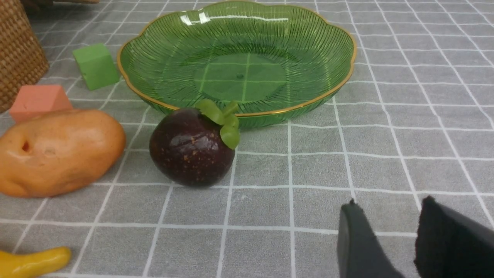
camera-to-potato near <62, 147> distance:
25.1 cm
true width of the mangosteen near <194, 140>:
6.6 cm
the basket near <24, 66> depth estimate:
38.8 cm
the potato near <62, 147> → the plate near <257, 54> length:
26.8 cm
